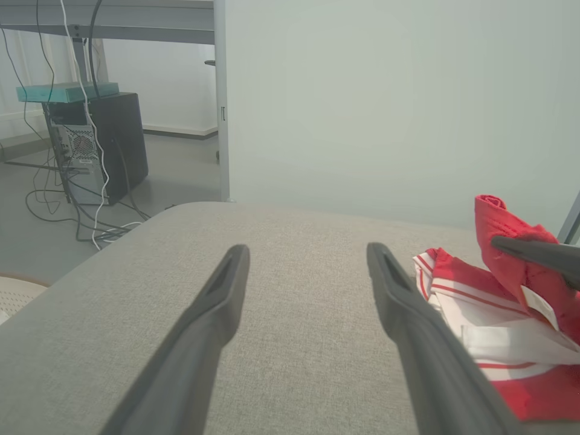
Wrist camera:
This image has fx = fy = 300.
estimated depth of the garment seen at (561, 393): 0.205 m
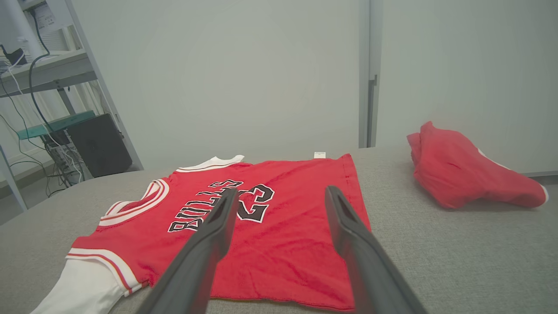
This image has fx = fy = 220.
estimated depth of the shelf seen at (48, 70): 0.874 m
